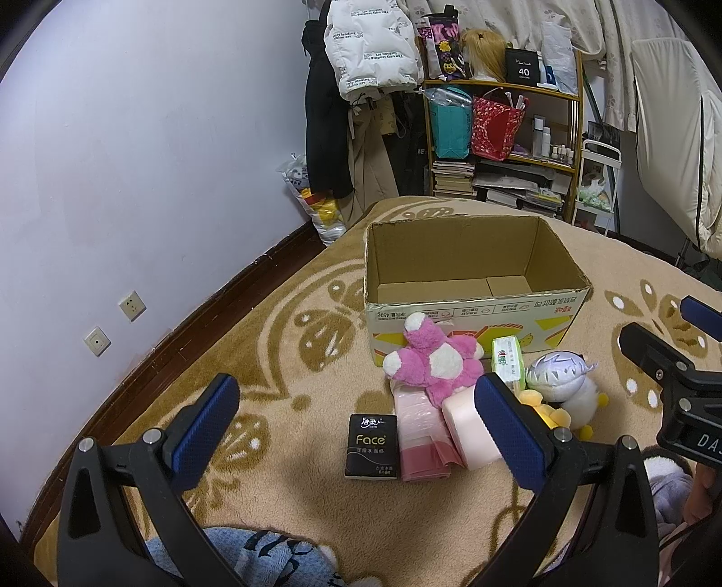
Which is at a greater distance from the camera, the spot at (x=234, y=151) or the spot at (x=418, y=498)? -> the spot at (x=234, y=151)
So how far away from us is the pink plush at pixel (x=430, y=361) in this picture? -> 23.4 cm
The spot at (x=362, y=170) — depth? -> 113.6 cm
